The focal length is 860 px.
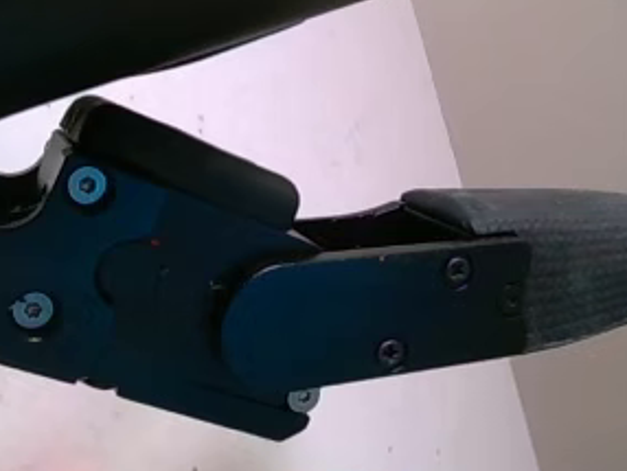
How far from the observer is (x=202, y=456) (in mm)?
252

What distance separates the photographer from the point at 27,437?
19.8 centimetres

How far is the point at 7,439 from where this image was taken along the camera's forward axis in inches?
7.61

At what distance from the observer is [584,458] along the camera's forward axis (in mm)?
550

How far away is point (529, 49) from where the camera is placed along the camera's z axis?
44.7 centimetres

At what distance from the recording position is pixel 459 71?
46.4 centimetres

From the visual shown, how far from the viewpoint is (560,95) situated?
45.2cm

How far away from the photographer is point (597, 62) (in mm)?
438
